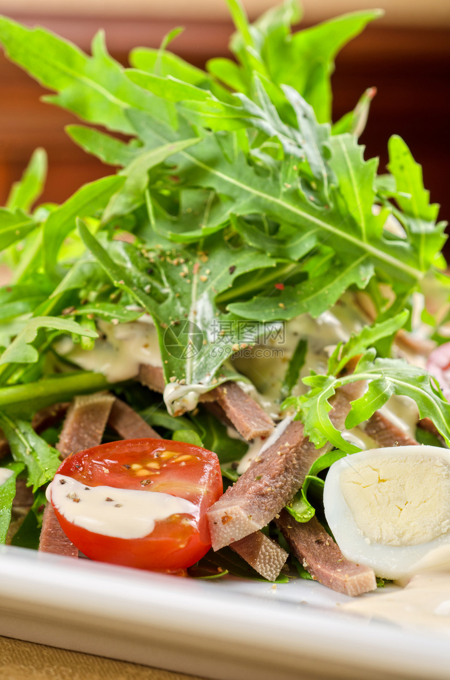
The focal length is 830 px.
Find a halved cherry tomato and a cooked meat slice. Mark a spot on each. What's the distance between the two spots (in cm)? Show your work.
Halved cherry tomato: at (149, 477), depth ≈ 14.5 cm
Cooked meat slice: at (272, 479), depth ≈ 15.0 cm
Gap across the image ≈ 2.2 cm
Depth gap = 15.0 - 14.5 = 0.5 cm
Straight-line distance = √(gap across the image² + depth gap²) = √(2.2² + 0.5²) = 2.3 cm
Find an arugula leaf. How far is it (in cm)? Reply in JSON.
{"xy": [188, 304], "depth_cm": 17.6}
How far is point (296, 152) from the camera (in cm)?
17.9
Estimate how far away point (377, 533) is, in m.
0.141
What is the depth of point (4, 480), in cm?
15.8
